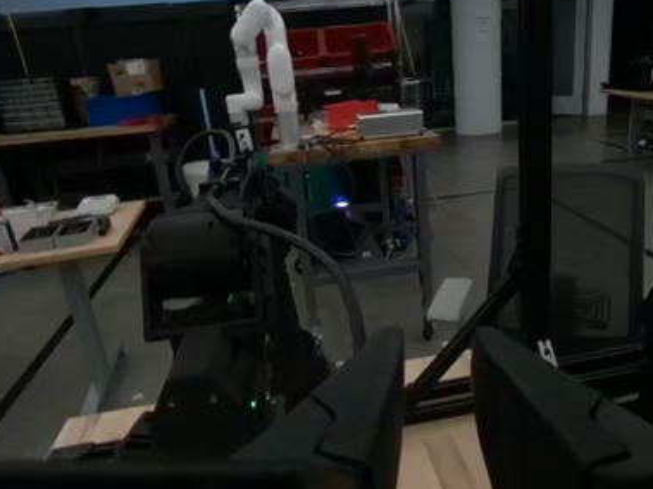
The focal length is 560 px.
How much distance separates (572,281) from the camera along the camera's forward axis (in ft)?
5.38

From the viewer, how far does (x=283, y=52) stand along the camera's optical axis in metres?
2.41

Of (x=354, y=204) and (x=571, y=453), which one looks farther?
(x=354, y=204)

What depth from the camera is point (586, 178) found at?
173.7 centimetres

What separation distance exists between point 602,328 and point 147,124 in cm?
373.6

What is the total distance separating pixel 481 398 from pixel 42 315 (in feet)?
13.32

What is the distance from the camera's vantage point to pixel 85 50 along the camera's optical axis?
4.80 metres

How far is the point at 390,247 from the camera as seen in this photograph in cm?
353.1

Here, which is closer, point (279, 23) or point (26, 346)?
point (279, 23)

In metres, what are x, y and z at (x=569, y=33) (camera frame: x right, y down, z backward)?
(2.470, -2.155, -5.468)

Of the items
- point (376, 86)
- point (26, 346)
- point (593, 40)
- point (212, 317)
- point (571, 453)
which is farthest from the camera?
point (593, 40)

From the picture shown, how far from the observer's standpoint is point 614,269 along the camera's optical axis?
159.3 cm

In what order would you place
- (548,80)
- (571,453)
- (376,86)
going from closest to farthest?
(571,453) → (548,80) → (376,86)

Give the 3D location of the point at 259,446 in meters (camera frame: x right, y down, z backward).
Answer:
(-0.007, 0.023, -0.063)

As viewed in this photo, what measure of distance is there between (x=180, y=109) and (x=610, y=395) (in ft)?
15.23

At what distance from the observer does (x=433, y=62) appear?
558.0 cm

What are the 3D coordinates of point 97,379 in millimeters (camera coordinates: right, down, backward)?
(-1029, 616, -2649)

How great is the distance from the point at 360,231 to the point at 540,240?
2797 mm

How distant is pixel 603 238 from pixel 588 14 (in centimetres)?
474.0

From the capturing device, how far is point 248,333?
377 millimetres

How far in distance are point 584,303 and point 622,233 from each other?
24.9cm

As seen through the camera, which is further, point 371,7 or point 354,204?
point 371,7

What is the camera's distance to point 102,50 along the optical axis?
4.83 m
